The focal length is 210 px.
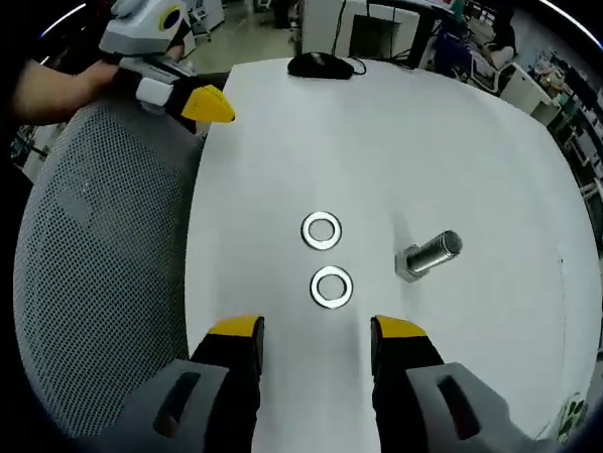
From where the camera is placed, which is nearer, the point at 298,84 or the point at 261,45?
the point at 298,84

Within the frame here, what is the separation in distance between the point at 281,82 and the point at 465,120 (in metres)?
0.342

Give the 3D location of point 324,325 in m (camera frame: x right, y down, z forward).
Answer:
(0.018, 0.081, 0.162)

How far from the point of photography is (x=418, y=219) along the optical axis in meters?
0.196

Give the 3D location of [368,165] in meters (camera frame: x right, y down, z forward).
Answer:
(0.074, -0.067, 0.222)

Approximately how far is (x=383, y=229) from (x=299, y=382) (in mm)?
159

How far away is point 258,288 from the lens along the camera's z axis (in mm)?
174

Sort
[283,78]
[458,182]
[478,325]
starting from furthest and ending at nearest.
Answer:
[283,78], [458,182], [478,325]

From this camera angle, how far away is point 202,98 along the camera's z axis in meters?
0.153

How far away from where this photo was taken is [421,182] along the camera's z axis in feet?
0.704

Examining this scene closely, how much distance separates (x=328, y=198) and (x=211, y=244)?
0.121 meters

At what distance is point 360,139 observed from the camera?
9.35 inches

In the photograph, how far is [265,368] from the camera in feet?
0.483

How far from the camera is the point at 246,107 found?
0.878 feet

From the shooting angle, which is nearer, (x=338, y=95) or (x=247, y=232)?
(x=247, y=232)

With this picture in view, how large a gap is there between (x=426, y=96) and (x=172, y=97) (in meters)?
0.400

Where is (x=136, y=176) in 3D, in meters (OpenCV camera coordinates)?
(-0.169, -0.051, 0.165)

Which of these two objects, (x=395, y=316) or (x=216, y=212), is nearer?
(x=395, y=316)

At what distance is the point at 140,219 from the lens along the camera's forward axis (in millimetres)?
168

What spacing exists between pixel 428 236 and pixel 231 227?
195 mm

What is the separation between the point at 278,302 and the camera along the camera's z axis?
0.556ft

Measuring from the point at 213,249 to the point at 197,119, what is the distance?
0.125m

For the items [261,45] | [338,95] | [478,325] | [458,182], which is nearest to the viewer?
[478,325]
